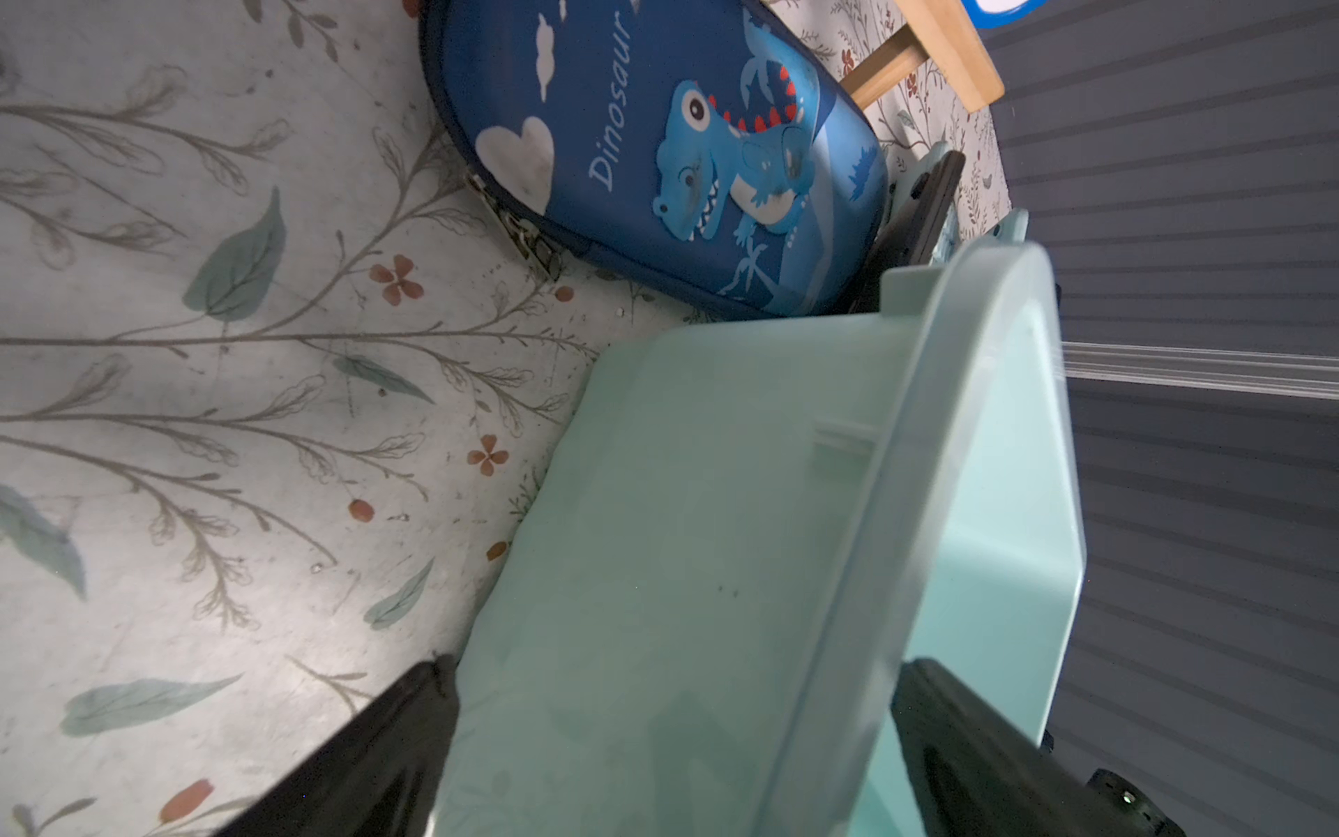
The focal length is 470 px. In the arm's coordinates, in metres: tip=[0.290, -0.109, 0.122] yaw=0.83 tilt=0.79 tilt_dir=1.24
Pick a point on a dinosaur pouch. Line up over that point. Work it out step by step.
Dinosaur pouch: pixel (657, 129)
Going straight down, the gripper lands at: (668, 683)
Offset right in the picture ≈ 0.057 m (as if seen from straight overhead; perspective puts the point's pixel left of the landing spot)
Offset up in the picture ≈ 0.127 m
Picture right, in the arm's axes = (cos(yaw), sin(yaw)) = (cos(0.83), sin(0.83)) = (0.675, 0.738)
Picture up, in the arm's axes = (-sin(yaw), cos(yaw)) = (-0.738, 0.675)
Move = offset right × picture right + offset up × picture up = 0.057 × (0.675, 0.738) + 0.127 × (-0.738, 0.675) = (-0.055, 0.128) m
Goal = tip + move = (0.290, -0.109) + (-0.055, 0.128) = (0.235, 0.019) m
Distance to move = √((-0.055)² + 0.128²) = 0.139 m
Lined up already (within 0.02 m)? 0.139 ≥ 0.02, so no
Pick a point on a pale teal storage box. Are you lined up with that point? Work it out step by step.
Pale teal storage box: pixel (867, 545)
Going straight down, the gripper lands at: (668, 683)
Offset right in the picture ≈ 0.013 m
Offset up in the picture ≈ 0.035 m
Picture right, in the arm's axes = (cos(yaw), sin(yaw)) = (cos(0.83), sin(0.83)) = (0.675, 0.738)
Picture up, in the arm's axes = (-sin(yaw), cos(yaw)) = (-0.738, 0.675)
Move = offset right × picture right + offset up × picture up = 0.013 × (0.675, 0.738) + 0.035 × (-0.738, 0.675) = (-0.017, 0.033) m
Goal = tip + move = (0.290, -0.109) + (-0.017, 0.033) = (0.273, -0.076) m
Distance to move = √((-0.017)² + 0.033²) = 0.037 m
Lined up (within 0.02 m)? 0.037 ≥ 0.02, so no
